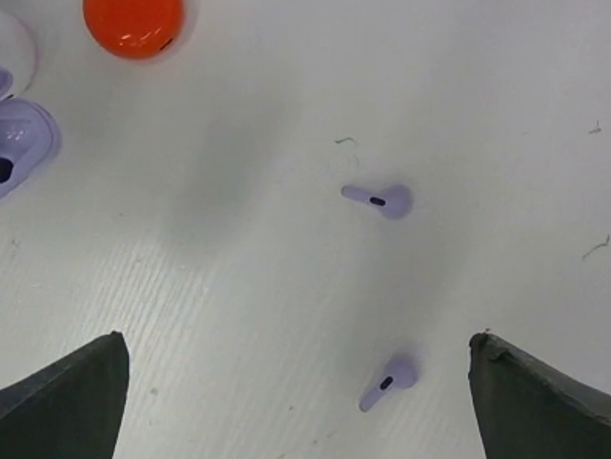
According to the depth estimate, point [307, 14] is 316 millimeters from the camera.
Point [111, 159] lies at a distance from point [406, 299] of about 166 millimeters.
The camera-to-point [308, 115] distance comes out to 311 millimeters.
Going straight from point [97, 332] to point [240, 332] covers 73 millimeters.
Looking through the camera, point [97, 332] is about 304 millimeters away.
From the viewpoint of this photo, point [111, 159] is 313 millimeters away.
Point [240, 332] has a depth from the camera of 302 millimeters.
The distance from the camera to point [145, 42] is 301 millimeters.
